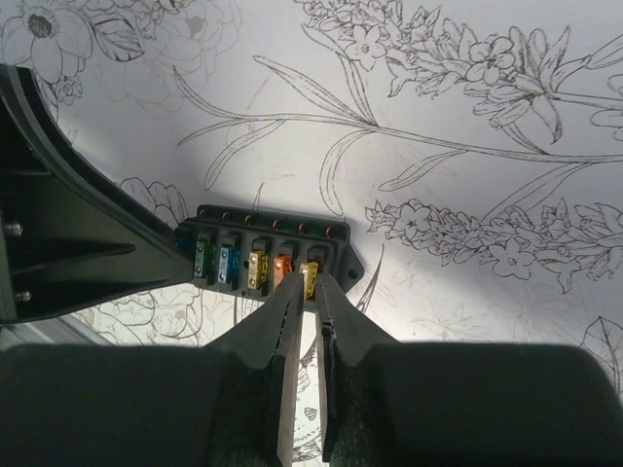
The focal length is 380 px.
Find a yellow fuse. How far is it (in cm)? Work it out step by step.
Pixel: (258, 258)
Edge pixels: (257, 288), (258, 251)
Apparent span = √((258 − 257)² + (288 − 251)²) = 37 px
Real span ≈ 1.9 cm
Distance = focal length × real span / apparent span = 380 × 1.9 / 37 = 19.5 cm
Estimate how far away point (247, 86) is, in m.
0.222
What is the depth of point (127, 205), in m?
0.213
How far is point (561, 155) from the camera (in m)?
0.176
